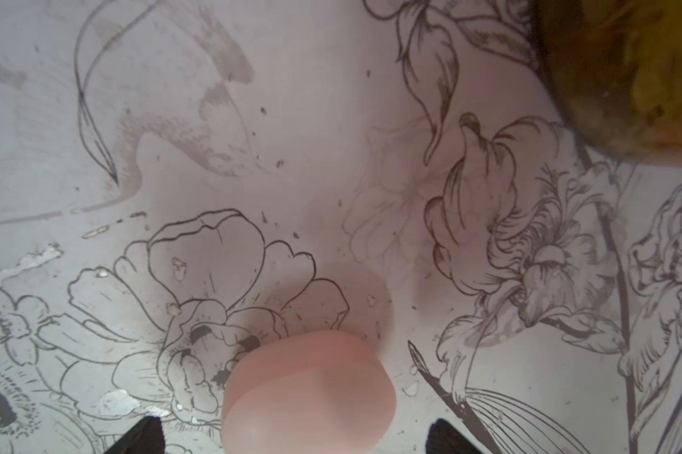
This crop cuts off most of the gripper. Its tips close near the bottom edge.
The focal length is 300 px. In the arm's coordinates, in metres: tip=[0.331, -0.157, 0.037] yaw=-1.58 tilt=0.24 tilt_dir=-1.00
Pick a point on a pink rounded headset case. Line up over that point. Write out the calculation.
Pink rounded headset case: at (306, 403)
Spot straight below the gripper: (294, 425)
Offset right in the image ≈ 0.004 m
Offset up in the image ≈ 0.008 m
Image right, in the arm's axes = (cos(yaw), sin(yaw)) = (cos(-1.58), sin(-1.58)) = (-0.009, -1.000)
Image up, in the arm's axes = (-sin(yaw), cos(yaw)) = (1.000, -0.009)
Move = offset right * image right + offset up * image up = 0.004 * (-0.009, -1.000) + 0.008 * (1.000, -0.009) = (0.008, -0.004) m
Target = tip + move = (0.331, -0.157) + (0.008, -0.004) = (0.339, -0.161) m
Length of the move = sqrt(0.008^2 + (-0.004)^2) = 0.009 m
Lined up already (within 0.02 m)? 0.009 < 0.02, so yes
